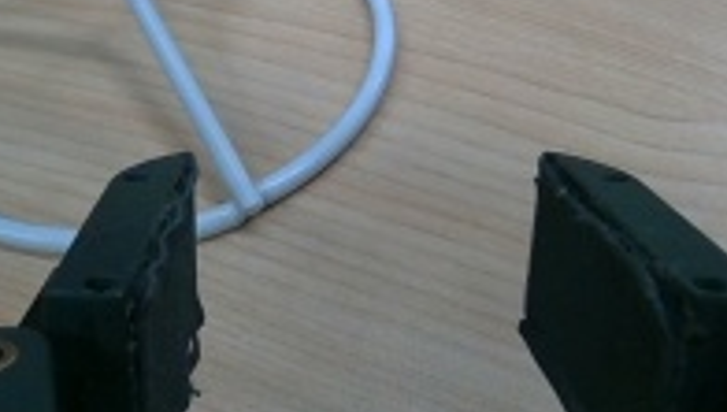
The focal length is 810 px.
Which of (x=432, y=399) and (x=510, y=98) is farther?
(x=510, y=98)

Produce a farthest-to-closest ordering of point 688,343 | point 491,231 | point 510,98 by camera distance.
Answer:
point 510,98, point 491,231, point 688,343

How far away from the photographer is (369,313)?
163 mm

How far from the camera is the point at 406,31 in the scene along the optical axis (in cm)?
21.6

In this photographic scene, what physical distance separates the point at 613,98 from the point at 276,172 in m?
0.086

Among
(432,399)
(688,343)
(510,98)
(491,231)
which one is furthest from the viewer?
(510,98)

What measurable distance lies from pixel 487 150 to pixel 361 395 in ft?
0.223

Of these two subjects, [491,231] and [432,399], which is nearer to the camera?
[432,399]

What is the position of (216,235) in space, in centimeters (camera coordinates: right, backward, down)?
(-3.2, -17.3, 0.6)

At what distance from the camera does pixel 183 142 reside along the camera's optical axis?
0.189 m

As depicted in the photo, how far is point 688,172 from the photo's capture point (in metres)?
0.188

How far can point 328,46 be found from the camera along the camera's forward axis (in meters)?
0.211

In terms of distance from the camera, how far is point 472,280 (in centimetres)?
16.9

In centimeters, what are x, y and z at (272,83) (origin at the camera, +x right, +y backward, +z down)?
(-2.3, -20.2, -3.1)

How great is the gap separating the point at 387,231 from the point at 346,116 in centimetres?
3.1

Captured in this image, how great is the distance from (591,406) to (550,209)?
0.077ft

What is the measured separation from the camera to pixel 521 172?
0.187 metres

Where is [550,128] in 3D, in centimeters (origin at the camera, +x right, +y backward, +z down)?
(4.4, -19.6, -1.9)

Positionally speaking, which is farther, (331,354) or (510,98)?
(510,98)

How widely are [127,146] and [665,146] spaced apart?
0.126m

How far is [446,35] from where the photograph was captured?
0.704ft

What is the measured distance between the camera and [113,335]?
7.0cm
